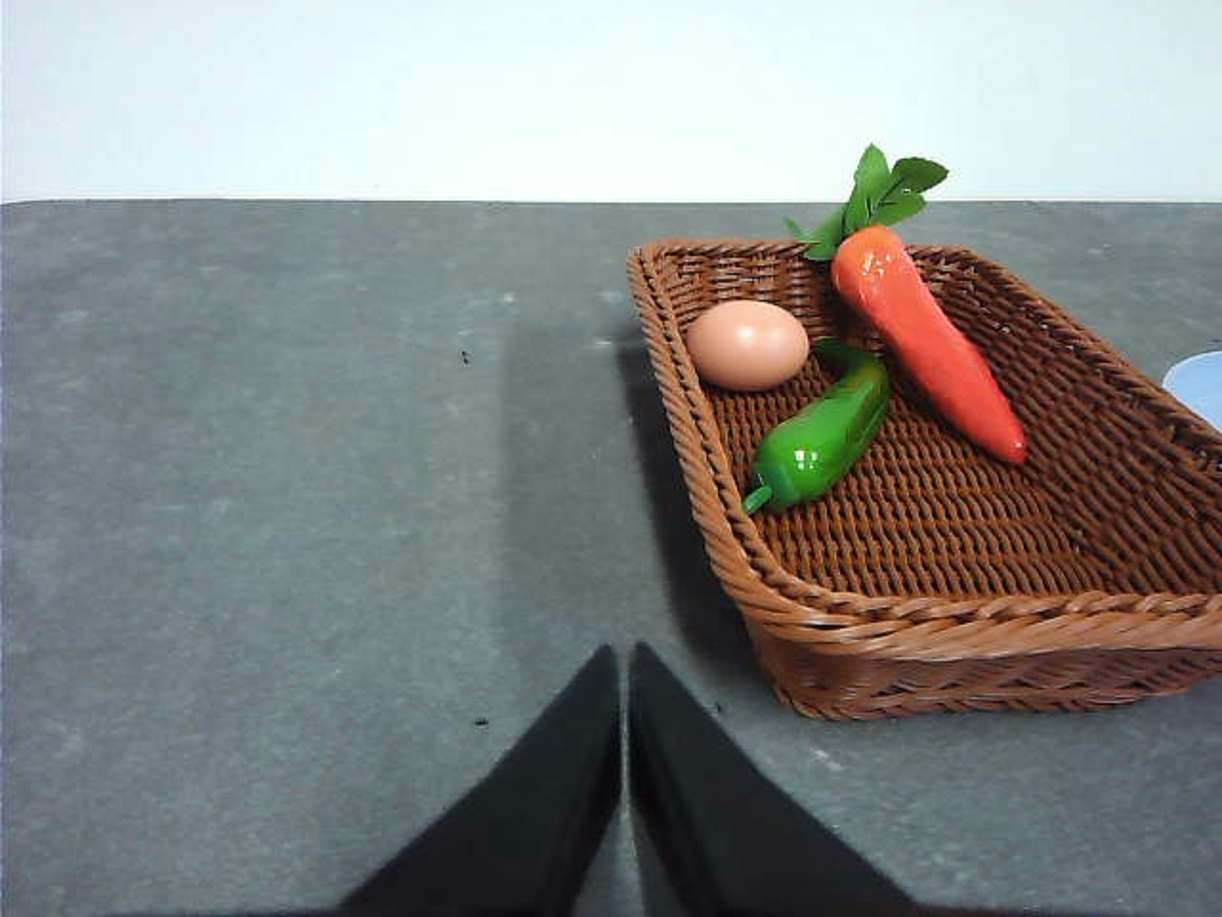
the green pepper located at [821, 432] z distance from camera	33.7 cm.
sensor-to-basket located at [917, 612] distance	21.6 cm.
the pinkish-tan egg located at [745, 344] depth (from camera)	40.4 cm.
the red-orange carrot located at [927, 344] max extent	13.2 cm.
